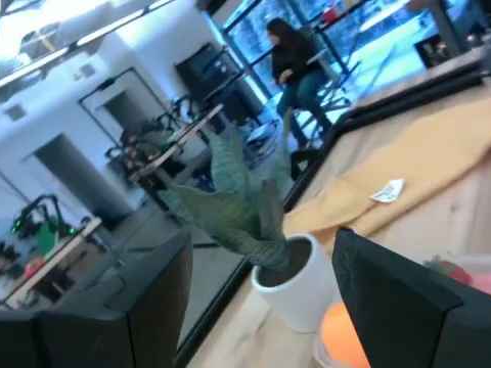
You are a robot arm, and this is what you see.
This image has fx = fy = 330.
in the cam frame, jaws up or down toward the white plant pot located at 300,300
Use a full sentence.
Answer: Going by the hand-eye camera, the hand must shift toward the white plant pot down.
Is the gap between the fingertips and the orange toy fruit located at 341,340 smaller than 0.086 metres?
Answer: No.
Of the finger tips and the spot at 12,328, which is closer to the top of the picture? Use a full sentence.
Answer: The finger tips are nearer the top of the picture than the spot at 12,328.
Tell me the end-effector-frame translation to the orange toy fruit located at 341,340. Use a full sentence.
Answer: Move the gripper 0.080 metres right, 0.152 metres down and 0.112 metres forward.
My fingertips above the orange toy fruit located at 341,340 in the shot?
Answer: Yes.
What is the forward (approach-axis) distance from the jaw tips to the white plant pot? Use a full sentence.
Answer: Counting only the direction the gripper points, the white plant pot is ahead of the jaw tips by 0.204 metres.
